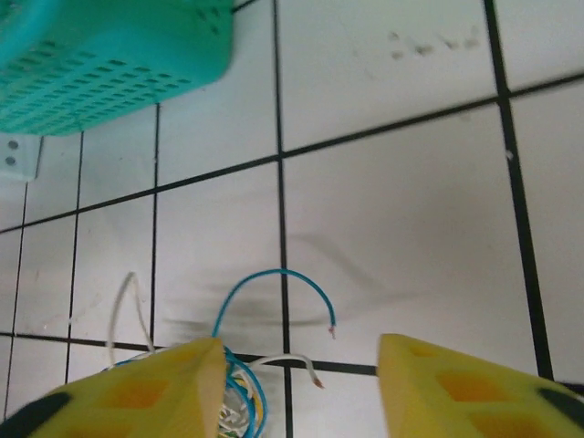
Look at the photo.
Which lies at the greater depth: the point at 318,89 or the point at 428,75?
=> the point at 318,89
Which lies at the greater depth: the point at 543,235 or the point at 37,234?
=> the point at 37,234
Which lies at the greater depth: the point at 86,67 or the point at 453,291?
=> the point at 86,67
Is the point at 43,175 at less than 60 cm from the camera?
=> yep
Tell me the distance between the point at 453,291 and the point at 428,75.
=> 8.7 cm
Estimate the true distance between the point at 37,234 and the point at 43,175.
=> 5.5 cm
how far is the point at 86,67 from the point at 543,235 in real life
=> 20.1 cm
